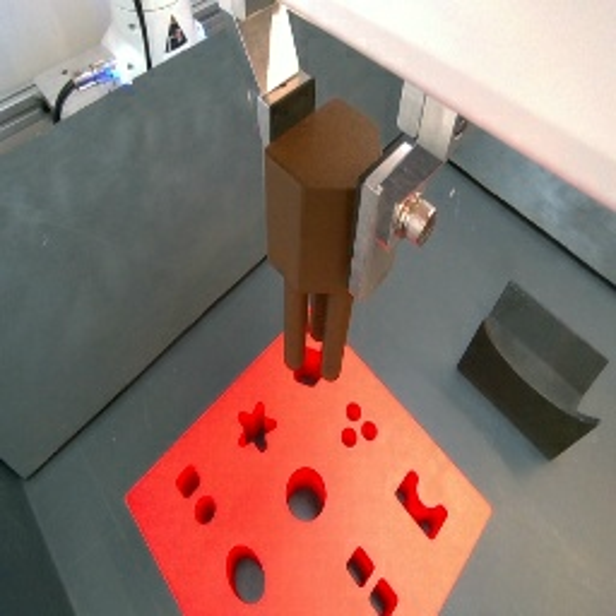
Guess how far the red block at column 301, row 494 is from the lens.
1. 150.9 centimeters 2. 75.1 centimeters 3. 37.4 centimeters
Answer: 3
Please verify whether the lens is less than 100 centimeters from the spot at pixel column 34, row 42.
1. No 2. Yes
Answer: 2
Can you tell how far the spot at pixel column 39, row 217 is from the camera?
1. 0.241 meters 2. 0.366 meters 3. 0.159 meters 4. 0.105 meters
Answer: 2
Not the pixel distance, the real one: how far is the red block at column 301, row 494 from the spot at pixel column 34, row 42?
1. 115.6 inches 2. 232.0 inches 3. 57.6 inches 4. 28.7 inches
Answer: 4
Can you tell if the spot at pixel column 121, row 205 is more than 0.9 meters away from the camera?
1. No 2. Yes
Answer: 1
